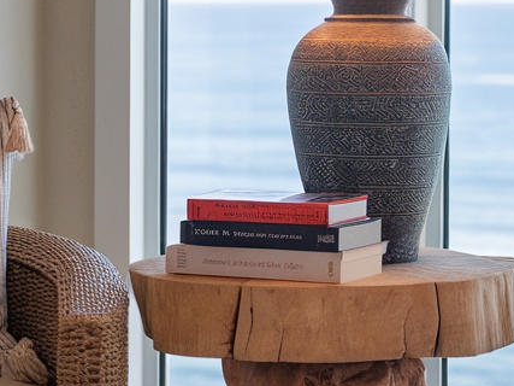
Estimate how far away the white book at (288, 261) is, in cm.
218.2
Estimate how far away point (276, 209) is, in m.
2.189
